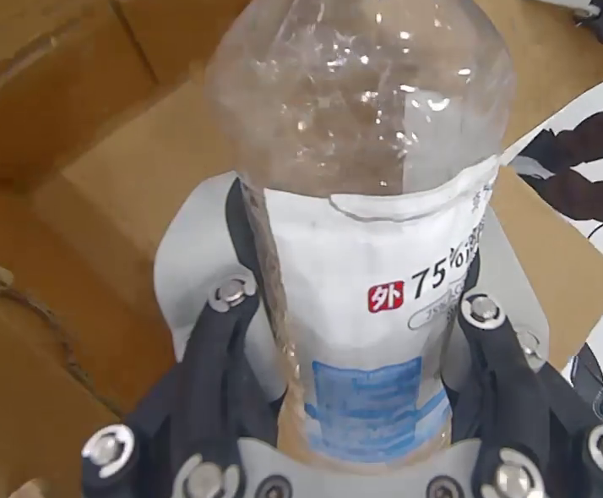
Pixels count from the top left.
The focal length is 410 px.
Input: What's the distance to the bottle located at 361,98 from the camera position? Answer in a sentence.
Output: The bottle located at 361,98 lies at roughly 62 mm from the camera.
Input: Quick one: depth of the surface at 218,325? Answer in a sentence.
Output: From the lens, the surface at 218,325 is about 85 mm away.
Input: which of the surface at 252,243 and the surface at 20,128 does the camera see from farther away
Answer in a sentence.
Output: As for the surface at 252,243 and the surface at 20,128, the farther away is the surface at 20,128.
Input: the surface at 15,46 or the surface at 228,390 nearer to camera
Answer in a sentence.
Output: Out of the surface at 15,46 and the surface at 228,390, closest to the camera is the surface at 228,390.
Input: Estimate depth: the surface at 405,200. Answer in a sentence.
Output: In this image, the depth of the surface at 405,200 is roughly 67 mm.
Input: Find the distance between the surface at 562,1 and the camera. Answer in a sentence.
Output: Along the camera's viewing axis, the surface at 562,1 is 220 mm out.
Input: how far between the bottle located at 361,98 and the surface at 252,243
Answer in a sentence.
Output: As the crow flies, the bottle located at 361,98 to the surface at 252,243 is 55 mm.
